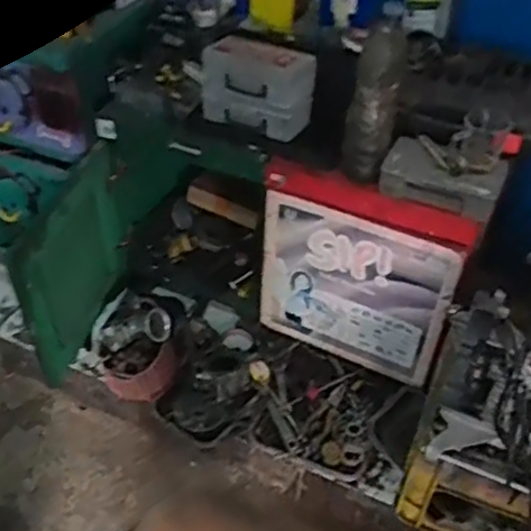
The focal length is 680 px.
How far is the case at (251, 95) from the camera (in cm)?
125.5
